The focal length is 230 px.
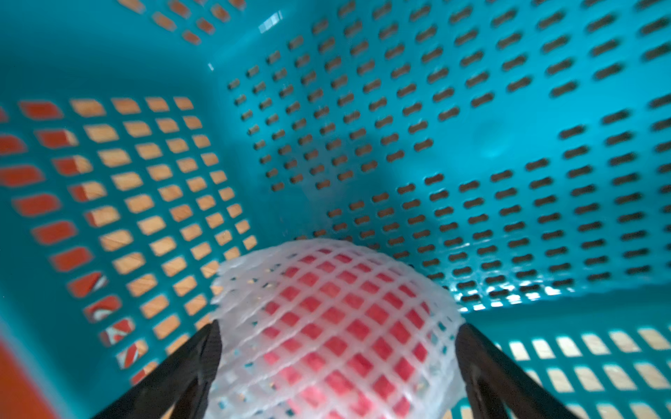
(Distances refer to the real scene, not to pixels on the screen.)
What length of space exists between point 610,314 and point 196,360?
18.8 cm

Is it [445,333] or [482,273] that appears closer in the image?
[445,333]

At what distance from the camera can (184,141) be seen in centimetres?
12.9

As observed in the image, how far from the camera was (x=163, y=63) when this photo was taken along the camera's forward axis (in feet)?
0.397

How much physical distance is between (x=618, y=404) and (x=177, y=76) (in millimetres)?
255

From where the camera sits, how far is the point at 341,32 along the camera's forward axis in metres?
0.116

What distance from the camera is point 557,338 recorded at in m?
0.121

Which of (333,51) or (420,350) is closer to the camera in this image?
(420,350)

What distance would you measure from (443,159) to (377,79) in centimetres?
5.1

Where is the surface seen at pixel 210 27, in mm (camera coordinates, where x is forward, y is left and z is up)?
(118, 65, 83)

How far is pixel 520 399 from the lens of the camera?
0.063 m

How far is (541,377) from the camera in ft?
0.382

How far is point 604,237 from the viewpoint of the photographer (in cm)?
11.4

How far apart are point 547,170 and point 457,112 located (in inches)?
1.95

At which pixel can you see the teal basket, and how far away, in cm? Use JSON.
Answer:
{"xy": [472, 126], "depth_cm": 11.5}

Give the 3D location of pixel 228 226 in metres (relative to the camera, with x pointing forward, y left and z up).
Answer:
(0.142, 0.067, -0.014)

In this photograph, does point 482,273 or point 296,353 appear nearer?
point 296,353

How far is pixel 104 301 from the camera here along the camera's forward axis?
0.307 ft
